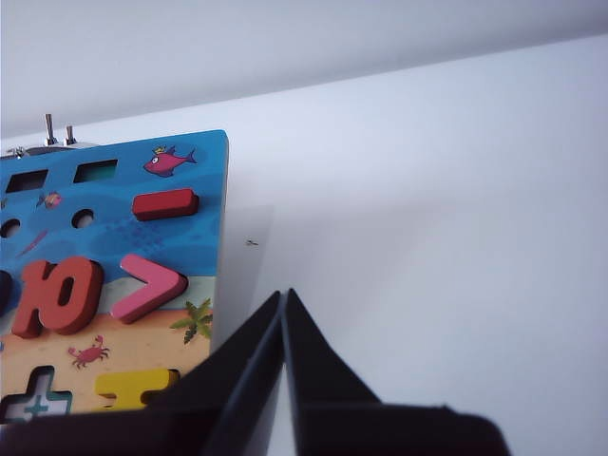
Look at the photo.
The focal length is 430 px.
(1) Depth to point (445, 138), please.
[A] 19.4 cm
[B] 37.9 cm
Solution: B
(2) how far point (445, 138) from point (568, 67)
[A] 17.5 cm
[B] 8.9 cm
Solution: A
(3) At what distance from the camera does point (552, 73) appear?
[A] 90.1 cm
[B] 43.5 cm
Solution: B
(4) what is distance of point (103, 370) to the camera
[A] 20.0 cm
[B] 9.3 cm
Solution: A
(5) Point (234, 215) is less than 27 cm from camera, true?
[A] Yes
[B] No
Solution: B
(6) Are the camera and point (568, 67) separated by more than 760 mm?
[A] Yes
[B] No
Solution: B
